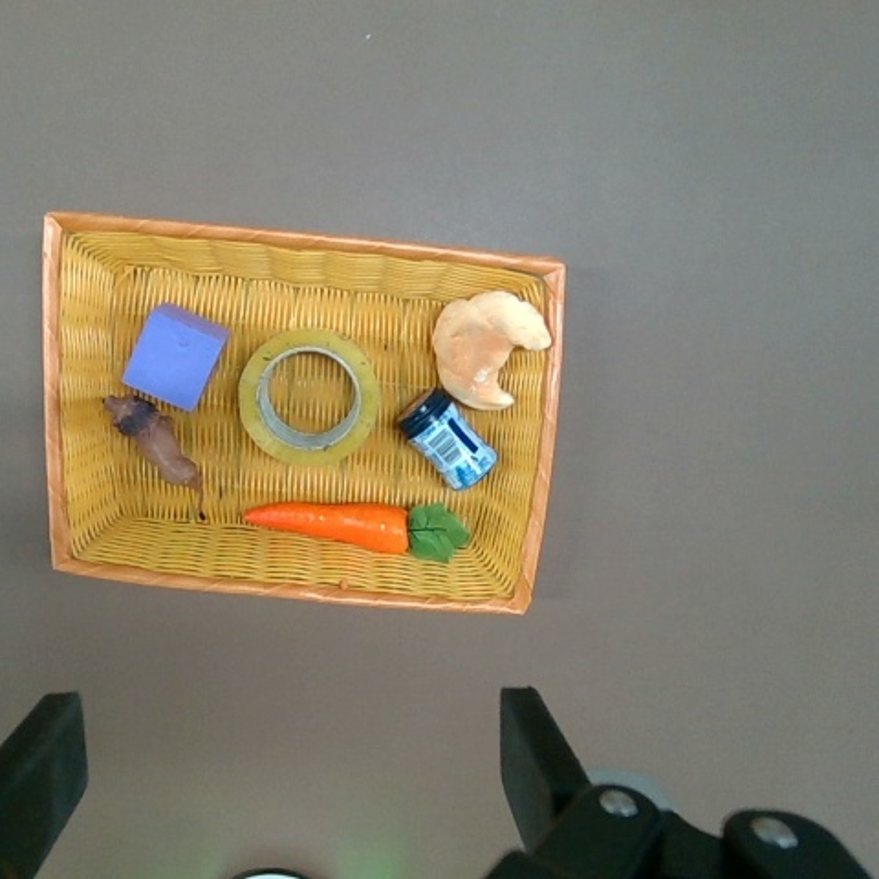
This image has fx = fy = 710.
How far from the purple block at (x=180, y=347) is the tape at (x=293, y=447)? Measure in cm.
Roughly 12.0 centimeters.

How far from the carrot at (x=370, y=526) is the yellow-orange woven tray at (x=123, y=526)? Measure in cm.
Roughly 21.5 centimeters.

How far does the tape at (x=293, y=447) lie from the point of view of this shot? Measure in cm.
57.6 centimeters.

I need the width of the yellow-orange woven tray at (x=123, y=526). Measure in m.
roughly 0.398 meters

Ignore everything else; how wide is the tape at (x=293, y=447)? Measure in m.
Something like 0.112 meters.

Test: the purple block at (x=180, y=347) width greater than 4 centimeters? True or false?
true

